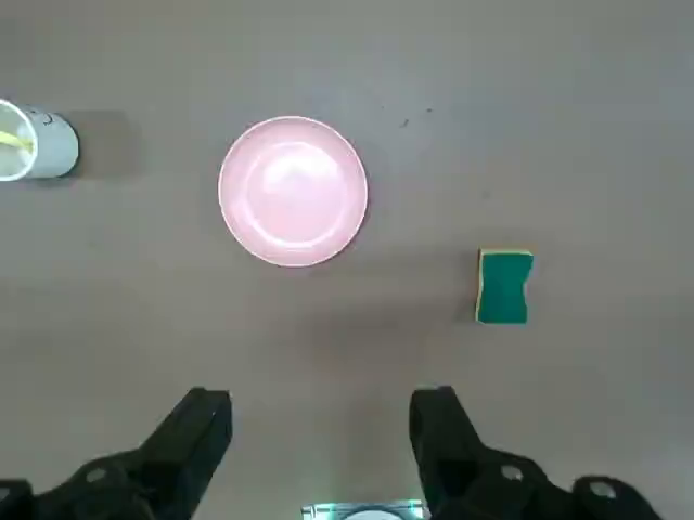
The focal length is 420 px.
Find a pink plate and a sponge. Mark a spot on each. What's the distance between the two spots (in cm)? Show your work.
Pink plate: pixel (293, 178), depth ≈ 57.3 cm
Sponge: pixel (504, 268), depth ≈ 56.8 cm
Difference in the image plane ≈ 31.2 cm
Depth difference = 57.3 − 56.8 = 0.5 cm
Distance = √(difference in the image plane² + depth difference²) = √(31.2² + 0.5²) = 31.2 cm
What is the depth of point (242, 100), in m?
0.558
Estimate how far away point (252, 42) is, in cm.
54.2
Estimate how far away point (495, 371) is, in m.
0.625
